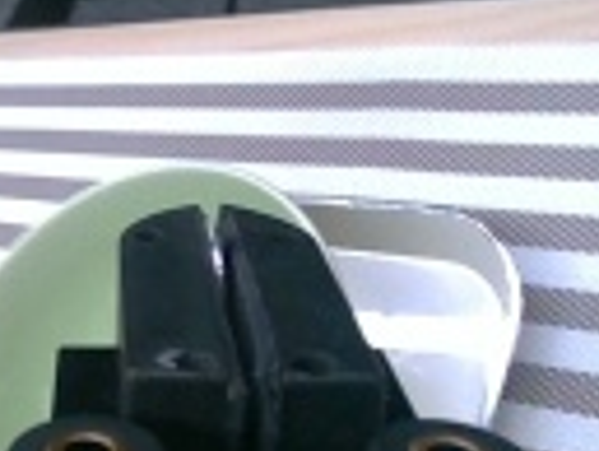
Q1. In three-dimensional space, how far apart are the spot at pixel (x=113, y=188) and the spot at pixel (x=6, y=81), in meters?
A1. Roughly 0.194 meters in a straight line.

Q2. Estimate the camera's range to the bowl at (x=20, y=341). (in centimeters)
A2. That's 28.5 centimeters.

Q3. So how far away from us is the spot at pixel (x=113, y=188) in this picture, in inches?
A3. Estimated at 11.0 inches.

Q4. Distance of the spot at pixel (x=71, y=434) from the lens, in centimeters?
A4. Roughly 7.1 centimeters.

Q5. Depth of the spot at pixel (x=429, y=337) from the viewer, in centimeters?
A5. I'd say 29.3 centimeters.

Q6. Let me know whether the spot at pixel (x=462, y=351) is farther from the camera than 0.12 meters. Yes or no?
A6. yes

